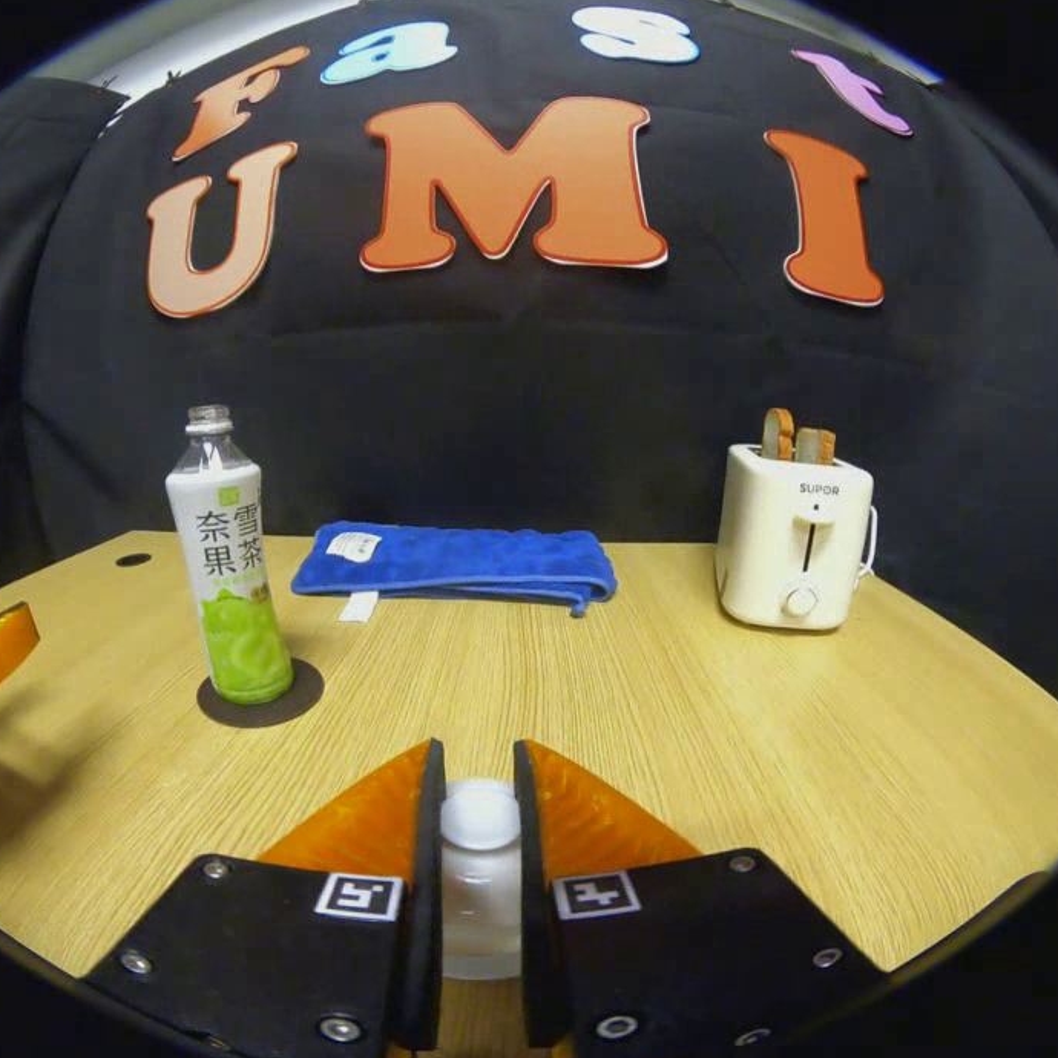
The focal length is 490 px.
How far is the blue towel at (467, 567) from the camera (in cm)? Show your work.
Real span ≈ 34.8 cm
Edges: (305, 560), (614, 575)
Span in pixels = √((614 − 305)² + (575 − 560)²) = 309 px
Distance from the camera = focal length × real span / span in pixels = 490 × 34.8 / 309 = 55.2 cm
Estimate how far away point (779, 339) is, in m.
0.49
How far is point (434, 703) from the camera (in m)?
0.31
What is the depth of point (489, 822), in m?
0.11
